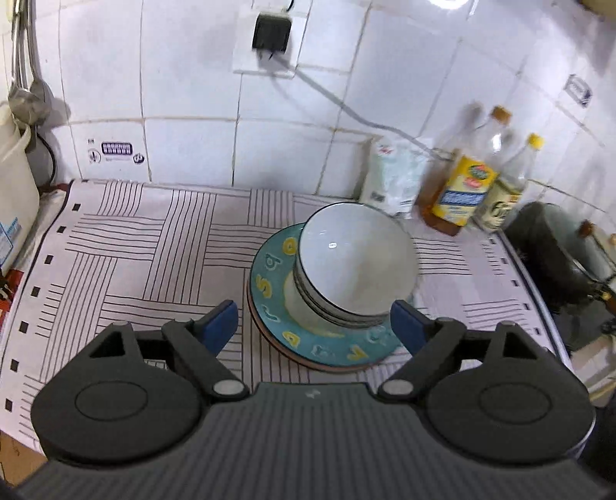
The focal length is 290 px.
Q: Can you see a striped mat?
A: yep
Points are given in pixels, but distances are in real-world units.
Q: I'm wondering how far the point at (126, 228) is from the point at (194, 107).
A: about 19.0 cm
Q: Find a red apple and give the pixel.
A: not visible
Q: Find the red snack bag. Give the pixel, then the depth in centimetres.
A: red snack bag not visible
